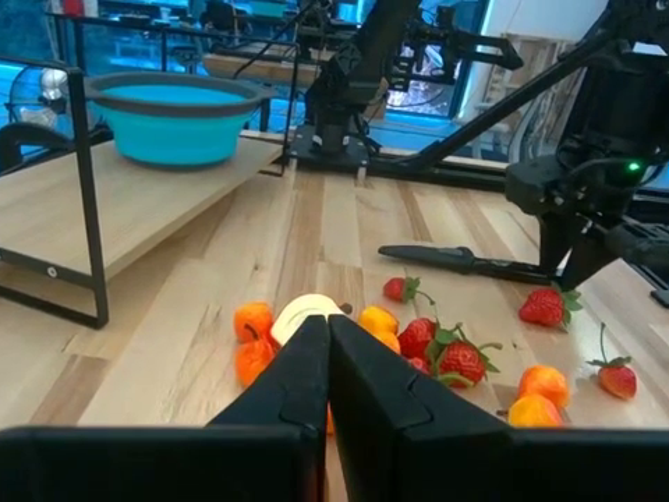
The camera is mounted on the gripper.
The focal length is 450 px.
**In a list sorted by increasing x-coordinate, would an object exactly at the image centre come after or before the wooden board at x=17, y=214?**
After.

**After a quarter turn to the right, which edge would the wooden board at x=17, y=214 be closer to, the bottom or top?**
Top.

